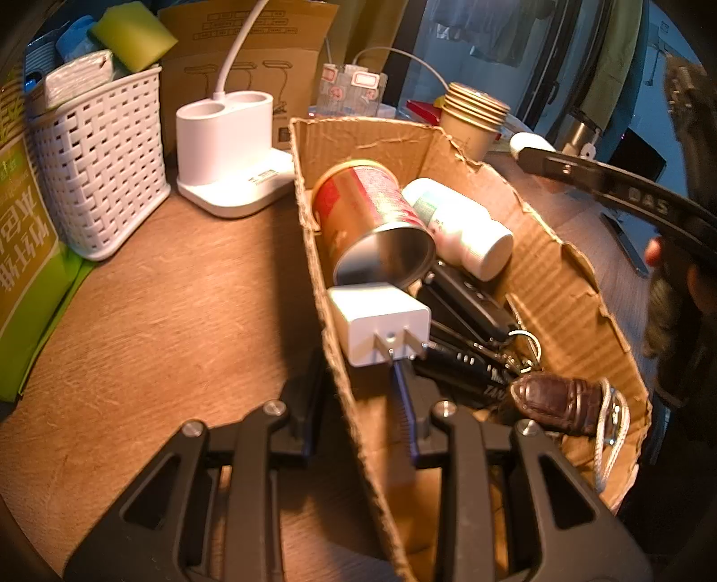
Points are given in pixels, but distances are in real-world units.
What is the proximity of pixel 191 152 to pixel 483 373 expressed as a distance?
0.237 metres

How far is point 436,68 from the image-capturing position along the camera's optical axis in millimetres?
1698

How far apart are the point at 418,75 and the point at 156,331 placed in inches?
98.75

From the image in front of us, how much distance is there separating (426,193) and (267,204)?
11.6 cm

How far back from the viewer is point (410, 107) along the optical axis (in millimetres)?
423

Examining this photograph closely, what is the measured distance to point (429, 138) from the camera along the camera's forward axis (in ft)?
0.671

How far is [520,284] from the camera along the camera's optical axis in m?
0.146

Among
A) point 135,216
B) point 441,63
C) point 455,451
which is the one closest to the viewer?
point 455,451

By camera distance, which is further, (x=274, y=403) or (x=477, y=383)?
(x=477, y=383)

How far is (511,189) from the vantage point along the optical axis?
0.144 metres

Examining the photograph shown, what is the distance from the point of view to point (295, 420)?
7.4 centimetres

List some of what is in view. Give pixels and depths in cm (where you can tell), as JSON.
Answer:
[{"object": "brown leather fob", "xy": [556, 398]}, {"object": "red can", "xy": [371, 223], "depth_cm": 12.1}, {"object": "white charger plug", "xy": [381, 323], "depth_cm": 10.3}, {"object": "white bottle", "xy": [456, 223], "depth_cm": 14.9}]

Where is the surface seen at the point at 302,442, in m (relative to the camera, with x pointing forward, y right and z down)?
(0.068, -0.015, 0.043)

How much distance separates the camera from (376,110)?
22.7 centimetres

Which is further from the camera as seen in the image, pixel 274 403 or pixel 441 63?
pixel 441 63

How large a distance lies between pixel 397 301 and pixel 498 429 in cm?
6.5

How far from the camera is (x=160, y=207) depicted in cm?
17.6

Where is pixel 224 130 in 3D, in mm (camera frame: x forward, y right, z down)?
(163, -98, -118)
